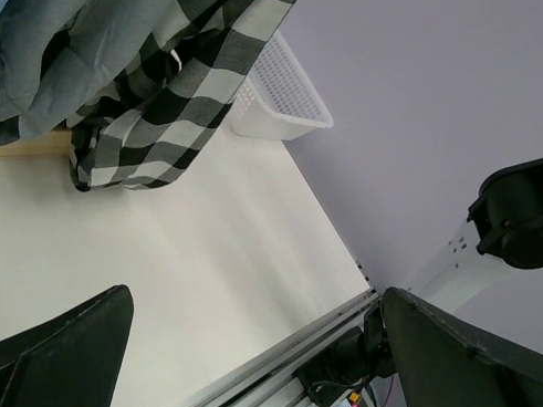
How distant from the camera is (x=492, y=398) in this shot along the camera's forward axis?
67mm

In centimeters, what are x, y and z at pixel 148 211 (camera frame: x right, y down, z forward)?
(-16.8, 1.2, 58.8)

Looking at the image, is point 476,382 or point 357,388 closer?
point 476,382

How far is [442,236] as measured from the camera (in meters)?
0.876

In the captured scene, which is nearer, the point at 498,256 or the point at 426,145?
the point at 498,256

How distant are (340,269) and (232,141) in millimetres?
320

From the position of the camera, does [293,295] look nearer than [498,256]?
No

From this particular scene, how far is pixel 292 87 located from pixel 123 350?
95.5cm

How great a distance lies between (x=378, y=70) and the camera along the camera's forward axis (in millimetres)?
919

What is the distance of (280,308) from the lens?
26.04 inches

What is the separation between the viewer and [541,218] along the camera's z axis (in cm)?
39.7

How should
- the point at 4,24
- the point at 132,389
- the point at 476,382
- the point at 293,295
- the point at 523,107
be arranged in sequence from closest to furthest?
the point at 476,382 < the point at 4,24 < the point at 132,389 < the point at 293,295 < the point at 523,107

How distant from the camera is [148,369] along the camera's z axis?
46.5 cm

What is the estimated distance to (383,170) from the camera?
3.070 ft

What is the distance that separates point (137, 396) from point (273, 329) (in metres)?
0.239

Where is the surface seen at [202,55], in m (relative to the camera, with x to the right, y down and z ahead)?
(-0.057, -0.122, 0.364)

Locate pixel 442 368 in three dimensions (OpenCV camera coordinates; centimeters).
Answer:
(3.6, 3.4, 8.7)

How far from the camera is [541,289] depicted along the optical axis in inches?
30.86

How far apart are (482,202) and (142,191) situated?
1.405 ft

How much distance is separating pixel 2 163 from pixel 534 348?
3.021ft

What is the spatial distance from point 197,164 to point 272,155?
22.1 cm

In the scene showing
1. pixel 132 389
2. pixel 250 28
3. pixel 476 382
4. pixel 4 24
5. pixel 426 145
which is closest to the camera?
pixel 476 382

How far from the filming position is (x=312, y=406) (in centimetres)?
59.2
